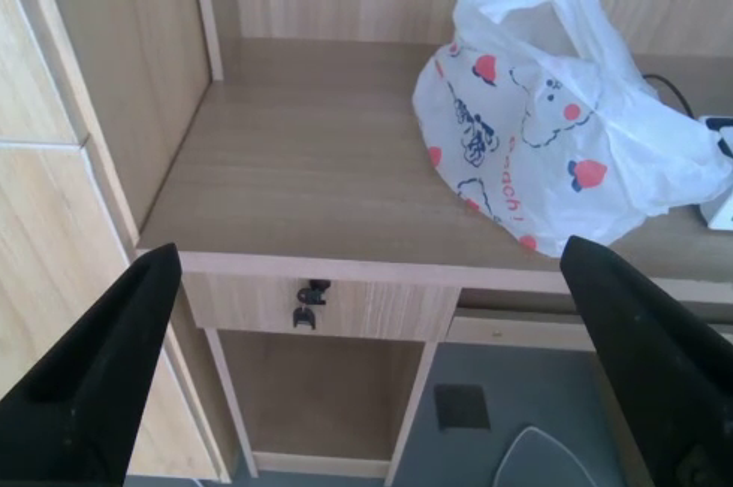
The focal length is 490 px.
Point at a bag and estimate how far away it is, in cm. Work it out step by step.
Pixel: (548, 121)
Endpoints: (470, 204), (632, 60)
Apparent size = √((632 - 470)² + (204 - 60)²) = 217 px
Actual size ≈ 17.0 cm
Depth = focal length · actual size / apparent size = 490 · 17.0 / 217 = 38.4 cm
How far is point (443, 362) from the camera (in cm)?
112.5
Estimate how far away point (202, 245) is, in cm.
45.9
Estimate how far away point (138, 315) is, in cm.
10.4
